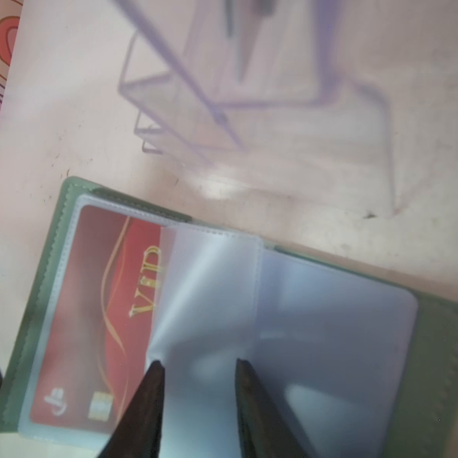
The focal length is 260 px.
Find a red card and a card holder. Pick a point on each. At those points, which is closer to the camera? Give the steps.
Red card: pixel (99, 317), depth: about 10.7 cm
Card holder: pixel (439, 357), depth: about 7.0 cm
Comparison: 7.0 < 10.7
Closer: card holder
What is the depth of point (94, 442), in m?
0.10
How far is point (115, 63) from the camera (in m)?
0.21
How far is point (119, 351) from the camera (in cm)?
10.6
